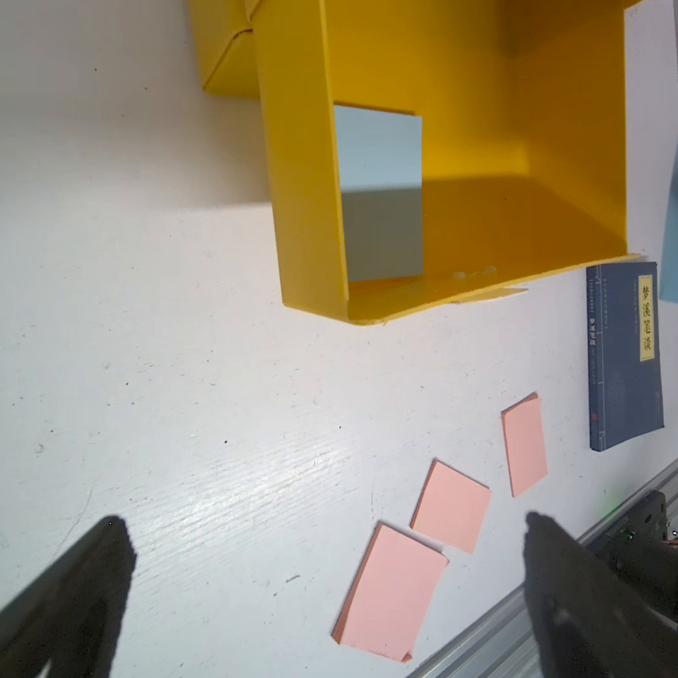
Operator: Along the direction of approach, how far does the bent pink sticky note @ (403, 567) lie ahead of the tips, in inches? Format: JSON
Robot: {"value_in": 5.6}
Operator: In the left-right direction, how far is the bent pink sticky note @ (403, 567) from the fingers, in inches? Format: JSON Positive means right.
Robot: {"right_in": 1.9}
